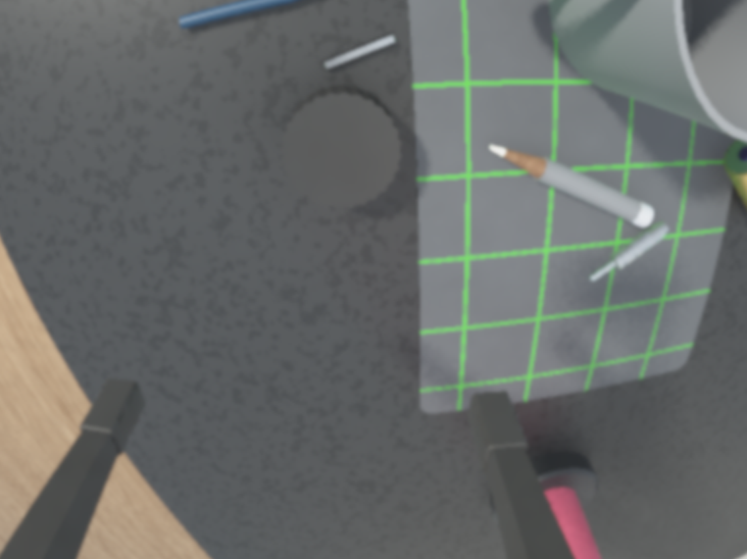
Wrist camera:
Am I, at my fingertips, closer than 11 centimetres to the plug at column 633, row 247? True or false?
False
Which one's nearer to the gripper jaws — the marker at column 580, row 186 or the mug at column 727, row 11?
The marker
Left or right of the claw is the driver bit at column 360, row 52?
Right
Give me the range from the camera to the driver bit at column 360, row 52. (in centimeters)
21.1 centimetres
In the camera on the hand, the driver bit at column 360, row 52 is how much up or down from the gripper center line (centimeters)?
Up by 7.7 centimetres
